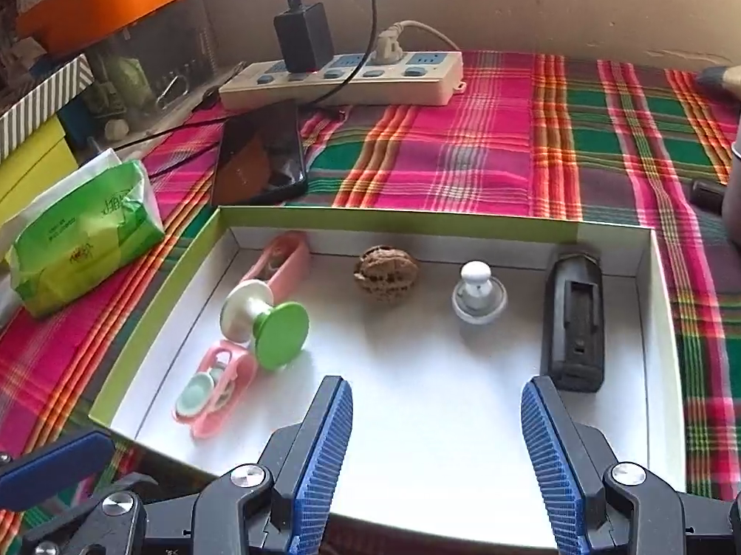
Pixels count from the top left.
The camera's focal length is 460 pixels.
If I tell a helper to swap the green tissue pack with the black block at (575,322), in which direction would they carry the green tissue pack across the image, right or left?
right
In the camera image, the power strip is present on which side of the phone: right or left?
right
Reading the picture like a line of English text, which of the power strip or the green tissue pack would you reach last?
the power strip
Suppose the phone slid a tiny bit left within the picture. Would its on-screen distance from the black block at (575,322) grow?
yes
